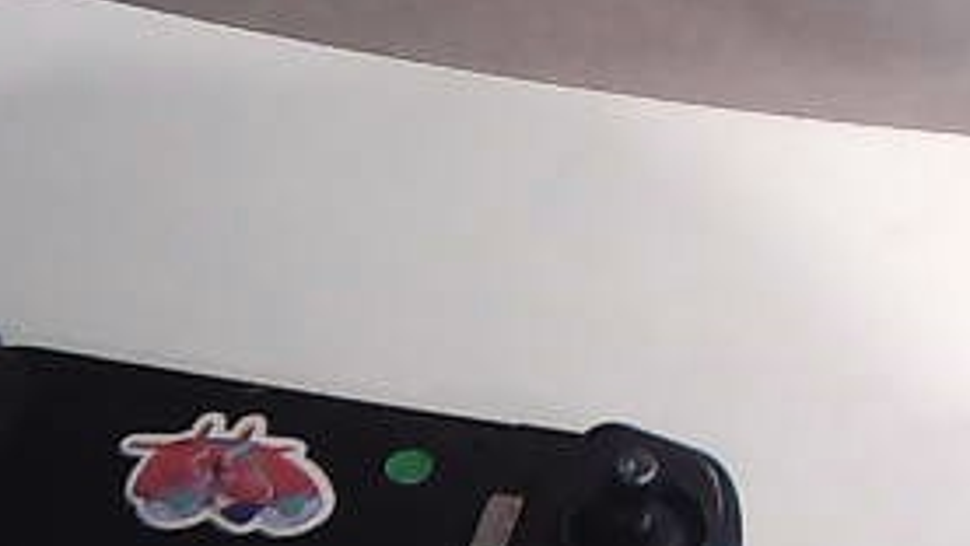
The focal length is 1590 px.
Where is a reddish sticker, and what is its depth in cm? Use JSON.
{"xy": [239, 477], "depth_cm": 34.2}
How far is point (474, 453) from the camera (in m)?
0.344
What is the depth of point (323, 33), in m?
1.729
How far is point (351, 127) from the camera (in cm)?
46.5
